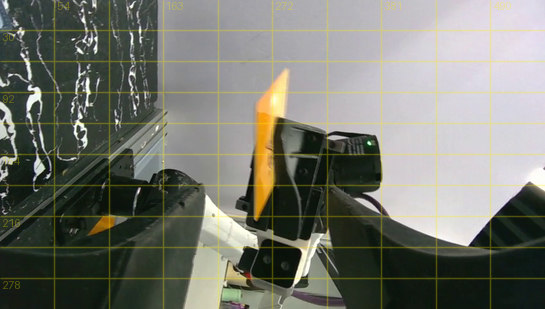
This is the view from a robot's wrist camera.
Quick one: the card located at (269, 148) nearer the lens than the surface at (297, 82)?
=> yes
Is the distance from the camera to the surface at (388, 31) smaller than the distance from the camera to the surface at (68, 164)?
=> no
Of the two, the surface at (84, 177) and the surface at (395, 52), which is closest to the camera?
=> the surface at (84, 177)
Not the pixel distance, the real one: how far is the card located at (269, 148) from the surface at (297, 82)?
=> 18.7 inches
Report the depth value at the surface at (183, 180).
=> 17.2 inches
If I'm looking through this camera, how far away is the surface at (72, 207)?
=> 14.2 inches
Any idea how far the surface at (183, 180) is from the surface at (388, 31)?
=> 19.7 inches
